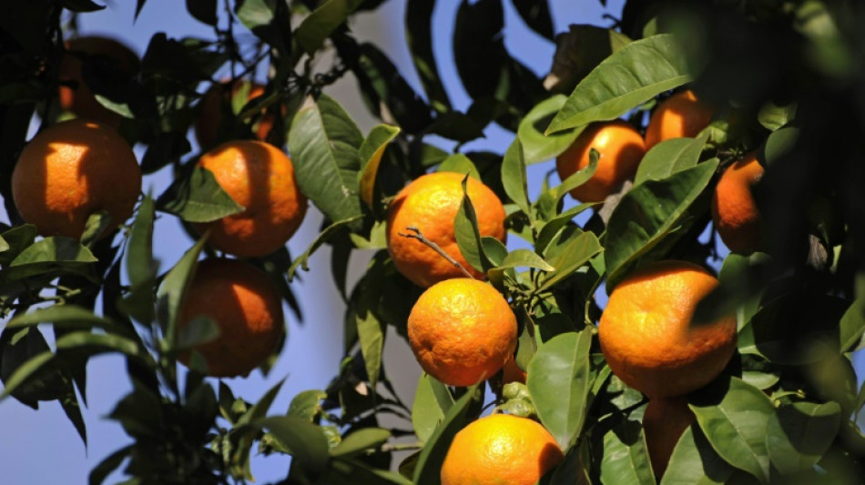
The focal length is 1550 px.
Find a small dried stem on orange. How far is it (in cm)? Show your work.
Location: (434, 248)
Opposite edges: (405, 228), (473, 277)
Apparent size = sqrt((473 - 405)^2 + (277 - 228)^2) = 84 px
Actual size ≈ 4.6 cm
Distance from the camera = focal length * actual size / apparent size = 1550 * 4.6 / 84 = 84.9 cm
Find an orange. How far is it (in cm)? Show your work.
Location: (664, 330)
Opposite edges: (642, 268), (687, 392)
Apparent size = sqrt((687 - 642)^2 + (392 - 268)^2) = 132 px
Actual size ≈ 6.7 cm
Distance from the camera = focal length * actual size / apparent size = 1550 * 6.7 / 132 = 78.7 cm
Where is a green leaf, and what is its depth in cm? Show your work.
Location: (626, 81)
Opposite edges: (546, 128), (683, 50)
Apparent size = sqrt((683 - 546)^2 + (128 - 50)^2) = 158 px
Actual size ≈ 8.6 cm
Distance from the camera = focal length * actual size / apparent size = 1550 * 8.6 / 158 = 84.4 cm
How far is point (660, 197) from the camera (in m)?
0.79
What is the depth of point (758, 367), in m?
0.82
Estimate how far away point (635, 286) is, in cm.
79.8
